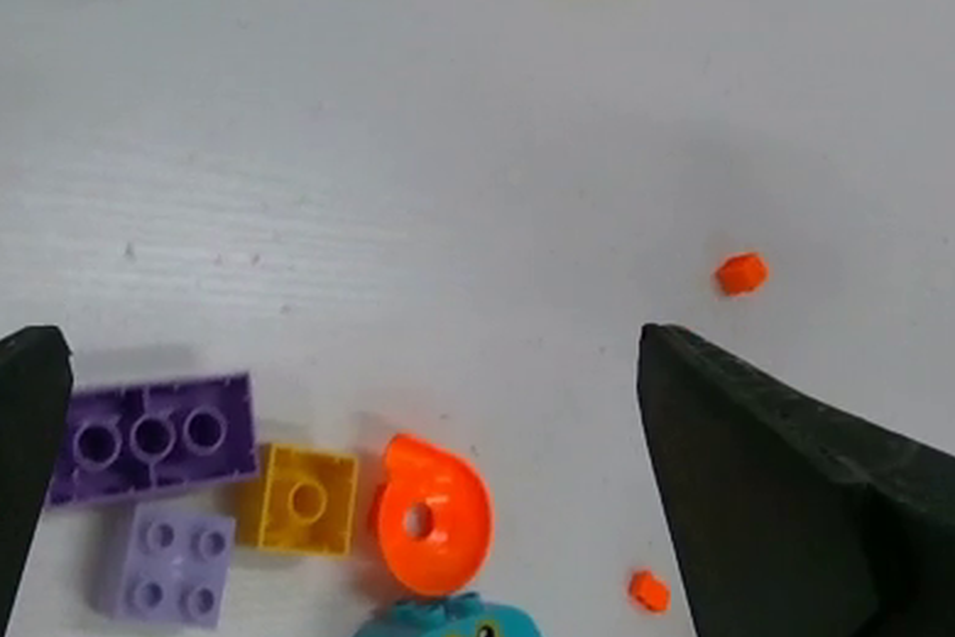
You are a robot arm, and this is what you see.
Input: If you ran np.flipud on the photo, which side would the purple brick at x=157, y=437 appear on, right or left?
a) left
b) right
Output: a)
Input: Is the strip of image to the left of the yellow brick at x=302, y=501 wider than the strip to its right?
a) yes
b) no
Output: b)
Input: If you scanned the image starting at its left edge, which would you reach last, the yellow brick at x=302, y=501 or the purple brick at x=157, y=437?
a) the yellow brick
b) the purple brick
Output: a)
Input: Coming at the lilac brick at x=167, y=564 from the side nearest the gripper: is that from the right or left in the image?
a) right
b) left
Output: a)
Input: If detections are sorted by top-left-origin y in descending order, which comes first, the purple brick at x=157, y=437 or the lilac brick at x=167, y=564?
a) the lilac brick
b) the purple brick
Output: a)
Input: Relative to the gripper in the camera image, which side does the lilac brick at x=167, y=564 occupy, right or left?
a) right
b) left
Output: b)
